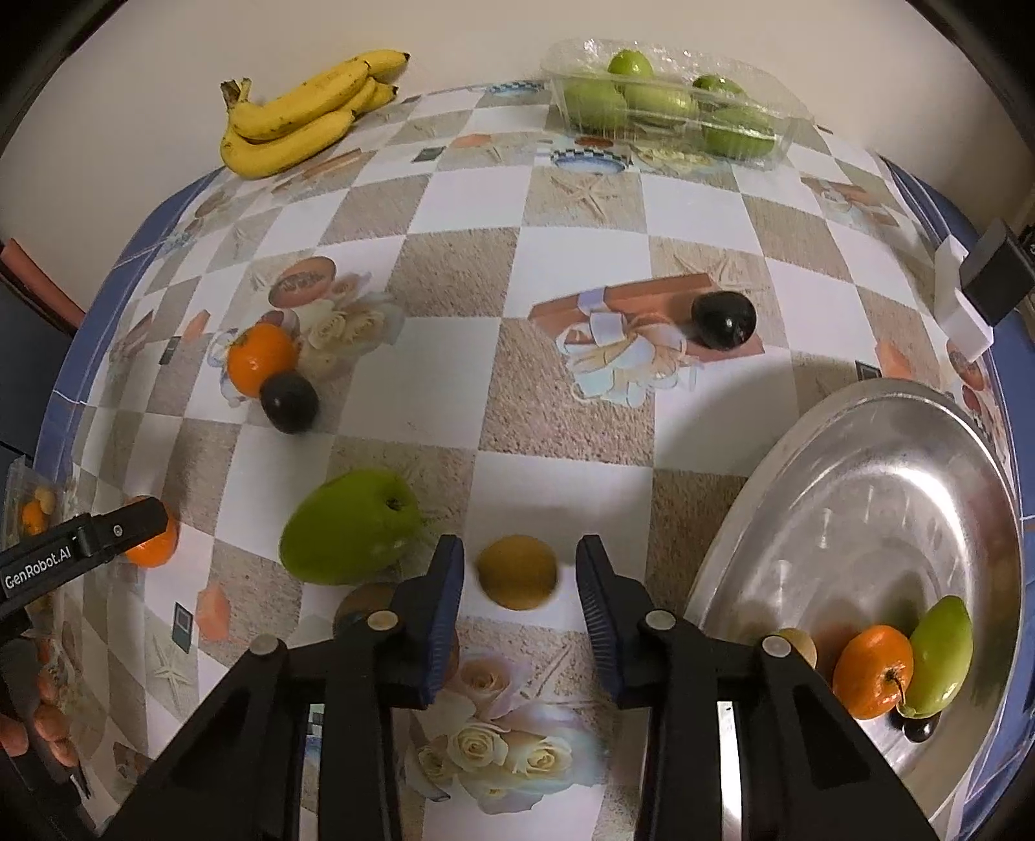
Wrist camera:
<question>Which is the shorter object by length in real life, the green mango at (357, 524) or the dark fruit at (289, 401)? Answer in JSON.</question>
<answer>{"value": "dark fruit"}</answer>
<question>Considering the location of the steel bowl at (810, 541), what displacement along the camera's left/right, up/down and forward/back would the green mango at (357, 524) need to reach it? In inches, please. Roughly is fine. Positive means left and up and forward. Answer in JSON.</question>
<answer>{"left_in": -6, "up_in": 0, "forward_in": 0}</answer>
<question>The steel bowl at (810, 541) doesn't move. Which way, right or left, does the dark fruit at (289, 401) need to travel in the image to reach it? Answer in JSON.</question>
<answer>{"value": "right"}</answer>
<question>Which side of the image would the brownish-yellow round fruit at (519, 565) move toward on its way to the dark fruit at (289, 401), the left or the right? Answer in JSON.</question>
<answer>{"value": "left"}</answer>
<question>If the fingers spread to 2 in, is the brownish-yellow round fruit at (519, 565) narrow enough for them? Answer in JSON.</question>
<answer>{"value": true}</answer>
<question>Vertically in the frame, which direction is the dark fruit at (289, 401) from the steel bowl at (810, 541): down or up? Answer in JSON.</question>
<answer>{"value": "up"}</answer>
